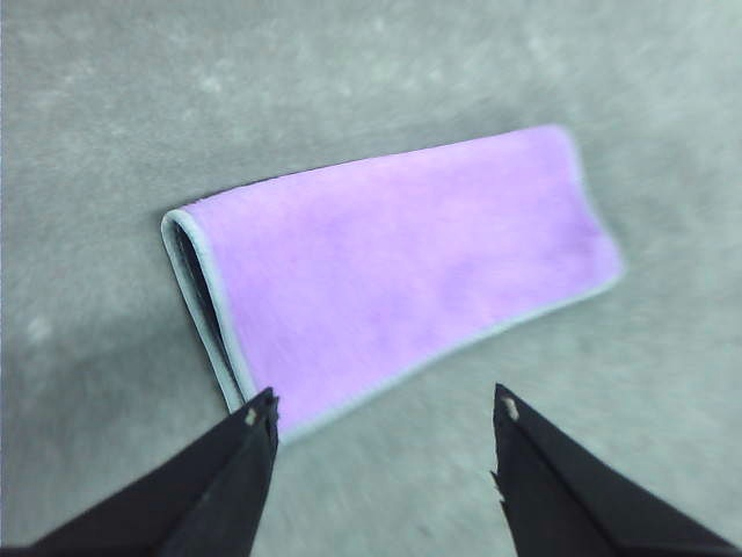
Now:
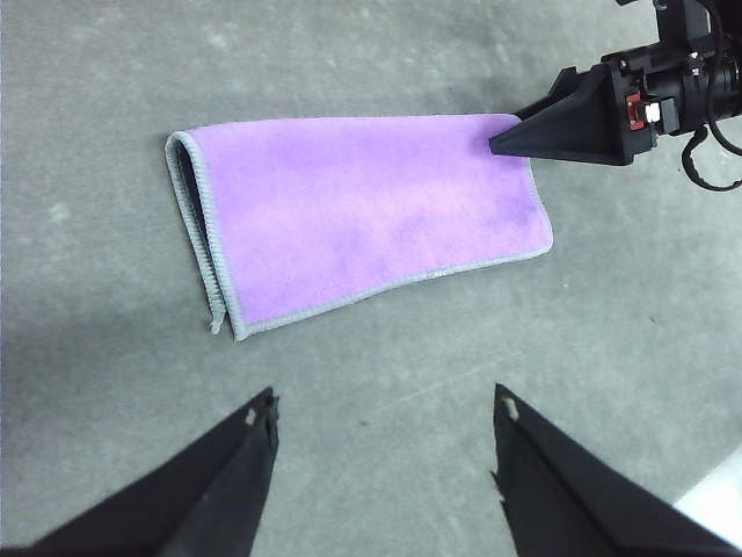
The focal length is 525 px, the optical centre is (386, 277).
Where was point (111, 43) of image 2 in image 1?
[85, 105]
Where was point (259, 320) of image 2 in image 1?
[290, 427]
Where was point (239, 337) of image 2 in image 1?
hidden
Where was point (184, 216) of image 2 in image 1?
[191, 308]
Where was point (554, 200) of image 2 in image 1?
[614, 216]
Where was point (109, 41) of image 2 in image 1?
[82, 103]
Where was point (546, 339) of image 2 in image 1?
[623, 388]
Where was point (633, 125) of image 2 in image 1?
moved
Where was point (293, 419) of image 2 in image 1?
[342, 543]
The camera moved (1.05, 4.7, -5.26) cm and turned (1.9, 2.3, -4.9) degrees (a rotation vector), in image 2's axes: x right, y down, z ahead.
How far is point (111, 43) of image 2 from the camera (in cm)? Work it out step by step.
Match in image 1: (85, 105)
Lens distortion: small
With the camera's turn undone = (85, 105) rotated by (-1.9, -2.3, 4.9) degrees = (75, 94)
Disparity in y = 94 - 43 = 51 px
Pixels from centre = 94 - 277 = -183 px
Depth = (focal length * move down - pixels from centre * move ahead) / disparity = (525 * 4.7 - (-183) * (-5.26)) / 51 = (2467.5 - 962.58) / 51 = 1504.92 / 51 = 29.5 cm
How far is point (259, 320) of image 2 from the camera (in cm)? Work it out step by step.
Match in image 1: (290, 427)
Lens distortion: small
With the camera's turn undone = (290, 427) rotated by (-1.9, -2.3, 4.9) degrees = (254, 438)
Disparity in y = 438 - 320 = 118 px
Pixels from centre = 438 - 277 = 161 px
Depth = (focal length * move down - pixels from centre * move ahead) / disparity = (525 * 4.7 - 161 * (-5.26)) / 118 = (2467.5 - (-846.86)) / 118 = 3314.36 / 118 = 28.1 cm
